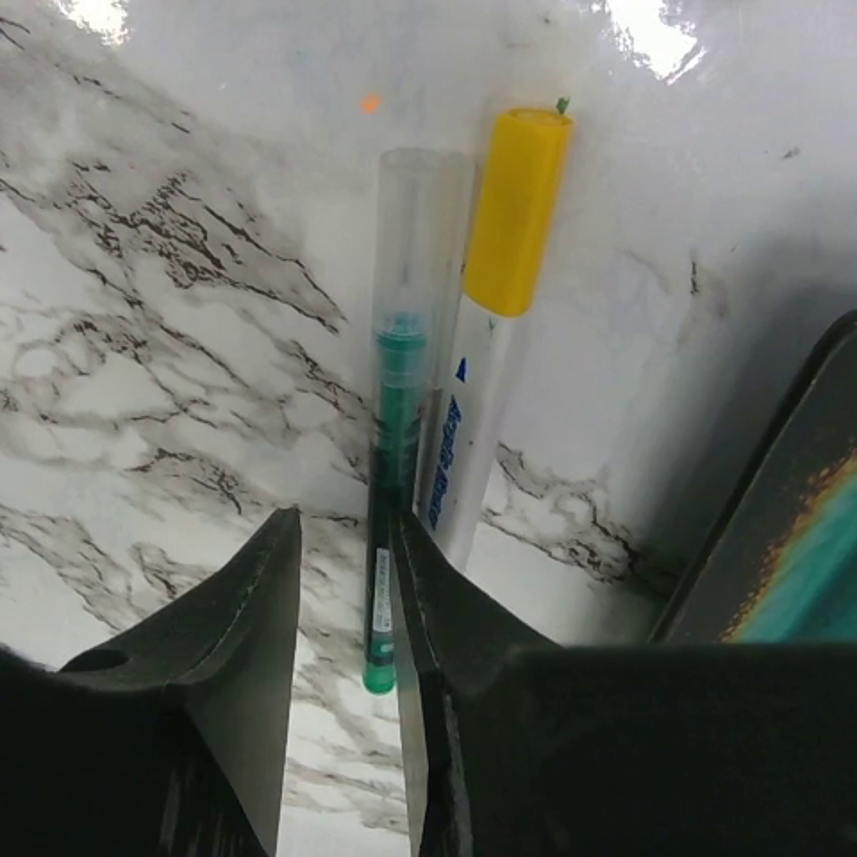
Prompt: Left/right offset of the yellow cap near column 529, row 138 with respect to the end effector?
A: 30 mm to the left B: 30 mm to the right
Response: B

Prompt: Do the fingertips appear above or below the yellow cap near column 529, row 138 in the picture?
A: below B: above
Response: A

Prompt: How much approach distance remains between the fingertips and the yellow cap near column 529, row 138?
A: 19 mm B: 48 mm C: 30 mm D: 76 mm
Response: A

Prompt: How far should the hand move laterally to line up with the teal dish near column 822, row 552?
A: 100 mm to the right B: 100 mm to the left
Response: A

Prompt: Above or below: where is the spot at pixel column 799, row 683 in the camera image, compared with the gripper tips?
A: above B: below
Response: B

